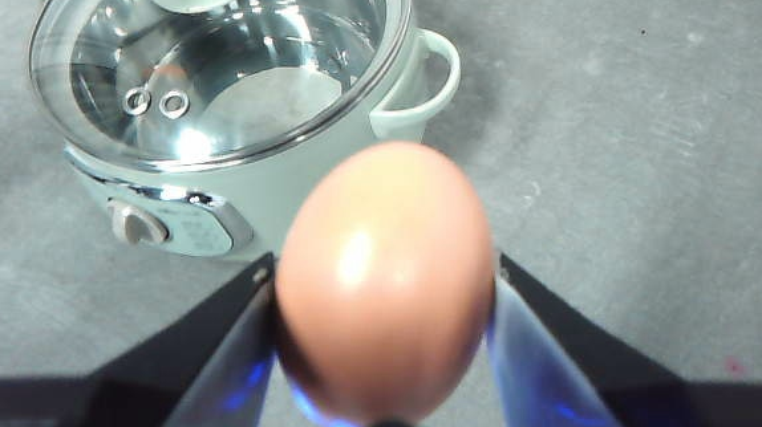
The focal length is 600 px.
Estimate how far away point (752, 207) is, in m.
0.409
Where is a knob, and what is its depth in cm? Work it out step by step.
Location: (134, 226)
Edges: (110, 214), (163, 240)
Apparent size = √((163 − 110)² + (240 − 214)²) = 59 px
Real size ≈ 3.3 cm
Distance from the camera = focal length × real size / apparent size = 600 × 3.3 / 59 = 33.6 cm
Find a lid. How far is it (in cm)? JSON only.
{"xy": [228, 24], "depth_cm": 47.1}
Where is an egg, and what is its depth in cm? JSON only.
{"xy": [385, 292], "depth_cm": 9.8}
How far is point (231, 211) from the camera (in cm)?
33.9
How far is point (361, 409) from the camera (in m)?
0.099
